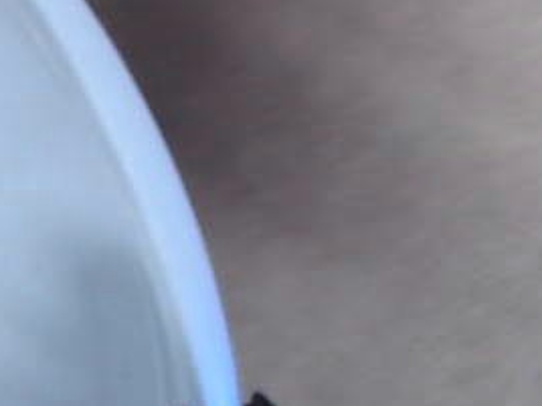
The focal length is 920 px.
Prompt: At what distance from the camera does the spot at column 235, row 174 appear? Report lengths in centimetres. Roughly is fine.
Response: approximately 32 centimetres

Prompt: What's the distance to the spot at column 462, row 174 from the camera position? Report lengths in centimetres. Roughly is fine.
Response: approximately 30 centimetres

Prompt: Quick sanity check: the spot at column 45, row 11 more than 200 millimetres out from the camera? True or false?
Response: false

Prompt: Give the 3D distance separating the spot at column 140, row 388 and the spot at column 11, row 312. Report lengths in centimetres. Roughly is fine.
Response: approximately 3 centimetres

